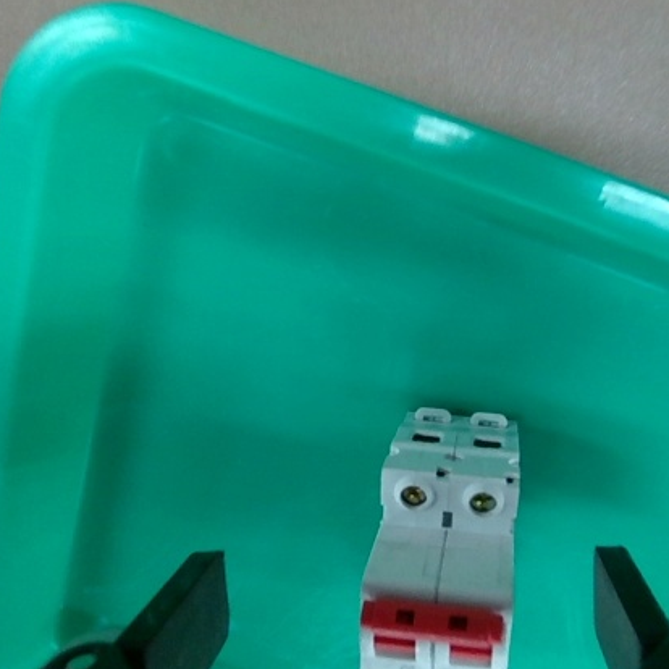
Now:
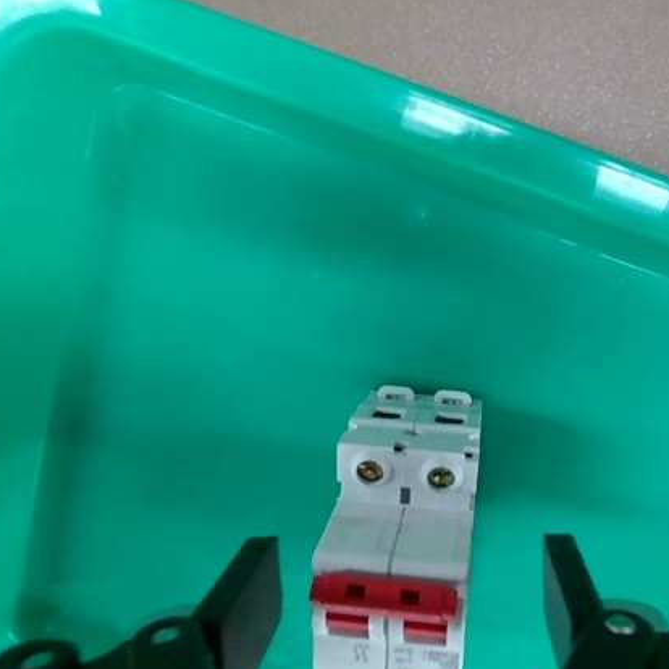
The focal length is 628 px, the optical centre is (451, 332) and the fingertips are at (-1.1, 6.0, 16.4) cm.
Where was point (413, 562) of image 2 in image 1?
[459, 588]
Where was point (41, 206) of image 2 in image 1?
[90, 232]
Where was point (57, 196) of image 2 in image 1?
[105, 223]
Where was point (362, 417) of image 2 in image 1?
[403, 441]
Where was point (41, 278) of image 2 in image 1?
[90, 298]
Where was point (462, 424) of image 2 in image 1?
[501, 447]
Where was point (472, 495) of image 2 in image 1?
[513, 519]
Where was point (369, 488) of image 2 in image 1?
[412, 512]
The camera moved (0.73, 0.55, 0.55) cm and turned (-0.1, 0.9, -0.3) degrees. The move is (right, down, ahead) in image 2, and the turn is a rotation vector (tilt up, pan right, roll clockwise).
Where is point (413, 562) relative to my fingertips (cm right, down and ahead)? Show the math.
Same point in image 1: (459, 588)
Lens distortion: small
Without the rotation = (459, 588) rotated by (0.1, -0.9, 0.3) degrees = (448, 587)
Parallax in x = 448 − 413 = 35 px
Pixels from centre = 448 − 451 = -3 px
Depth = (focal length × move right − pixels from centre × move ahead) / parallax = (628 × 0.73 − (-3) × 0.55) / 35 = (458.44 − (-1.65)) / 35 = 460.09 / 35 = 13.1 cm
Right of the camera = (x − centre x) × depth / focal length = (413 − 451) × 13.1 / 628 = -0.8 cm
Down from the camera = (y − centre y) × depth / focal length = (562 − 332) × 13.1 / 628 = 4.8 cm
From the fingertips = (right, down, depth) − fingertips = (-0.8, 4.8, 13.1) − (-1.1, 6.0, 16.4) = (0.3, -1.2, -3.3) cm
Would the fingertips close on that exact spot? maybe
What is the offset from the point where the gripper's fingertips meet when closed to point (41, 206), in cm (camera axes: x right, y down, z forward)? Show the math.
Same point in image 1: (90, 232)
Lens distortion: small
Without the rotation = (90, 232) rotated by (0.1, -0.9, 0.3) degrees = (77, 228)
Parallax in x = 77 − 41 = 36 px
Pixels from centre = 77 − 451 = -374 px
Depth = (focal length × move right − pixels from centre × move ahead) / parallax = (628 × 0.73 − (-374) × 0.55) / 36 = (458.44 − (-205.7)) / 36 = 664.14 / 36 = 18.4 cm
Right of the camera ≈ -12.2 cm
Down from the camera ≈ -3.7 cm
From the fingertips = (right, down, depth) − fingertips = (-12.2, -3.7, 18.4) − (-1.1, 6.0, 16.4) = (-11.1, -9.7, 2.0) cm
Would the fingertips close on that exact spot? no
